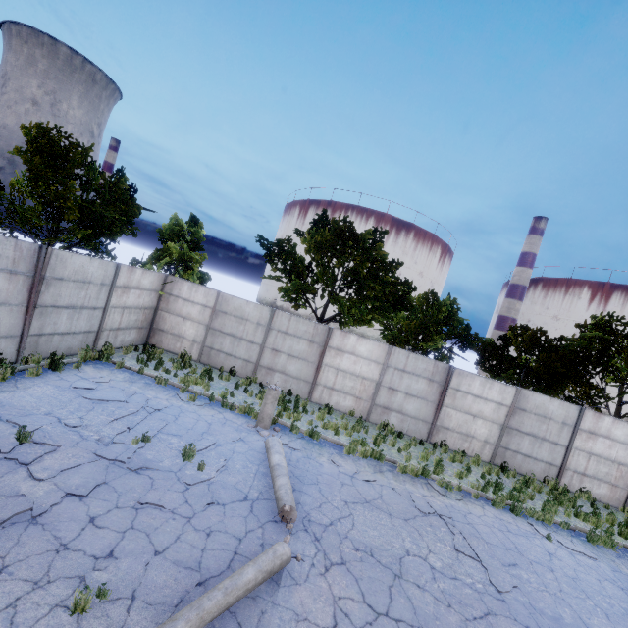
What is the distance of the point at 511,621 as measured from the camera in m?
5.84

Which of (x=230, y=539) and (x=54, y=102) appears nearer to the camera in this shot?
(x=230, y=539)

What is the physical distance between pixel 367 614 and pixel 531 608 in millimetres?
3866

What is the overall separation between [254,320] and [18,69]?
101036 millimetres

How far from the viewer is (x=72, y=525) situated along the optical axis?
5.00 meters

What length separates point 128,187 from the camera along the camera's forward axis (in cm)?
1458

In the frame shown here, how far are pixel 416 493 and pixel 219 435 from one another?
6.18 metres

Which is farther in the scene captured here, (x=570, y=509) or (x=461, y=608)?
(x=570, y=509)

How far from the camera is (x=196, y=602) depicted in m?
4.14

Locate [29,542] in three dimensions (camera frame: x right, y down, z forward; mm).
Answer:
(-4110, 3301, 4543)

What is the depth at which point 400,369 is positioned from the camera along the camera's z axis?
48.1 feet

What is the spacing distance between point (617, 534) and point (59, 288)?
2082 centimetres

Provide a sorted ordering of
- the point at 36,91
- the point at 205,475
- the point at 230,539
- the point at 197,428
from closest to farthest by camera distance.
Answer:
the point at 230,539 → the point at 205,475 → the point at 197,428 → the point at 36,91

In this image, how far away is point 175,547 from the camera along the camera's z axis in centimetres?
519

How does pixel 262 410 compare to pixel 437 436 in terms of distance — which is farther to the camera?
pixel 437 436

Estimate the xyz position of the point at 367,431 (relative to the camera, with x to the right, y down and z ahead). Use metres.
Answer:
(2.22, 4.87, 13.05)

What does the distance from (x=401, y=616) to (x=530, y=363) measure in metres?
19.6

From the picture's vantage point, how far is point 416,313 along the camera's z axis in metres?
23.6

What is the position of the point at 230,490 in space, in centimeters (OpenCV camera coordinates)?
(-187, 393, 701)

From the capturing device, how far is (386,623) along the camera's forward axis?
5.02 metres

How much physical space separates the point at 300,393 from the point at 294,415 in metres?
2.99

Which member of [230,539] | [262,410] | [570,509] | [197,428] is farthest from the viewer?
[570,509]

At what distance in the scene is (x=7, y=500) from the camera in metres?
4.91
